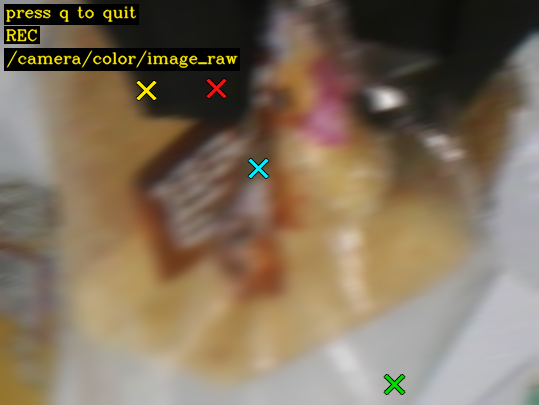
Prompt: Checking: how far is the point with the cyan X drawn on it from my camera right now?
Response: 11.3 cm

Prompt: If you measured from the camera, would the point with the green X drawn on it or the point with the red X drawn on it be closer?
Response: the point with the red X drawn on it

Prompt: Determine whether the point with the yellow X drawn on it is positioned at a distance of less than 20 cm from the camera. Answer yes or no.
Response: yes

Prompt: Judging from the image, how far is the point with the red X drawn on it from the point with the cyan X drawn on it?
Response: 1.1 cm

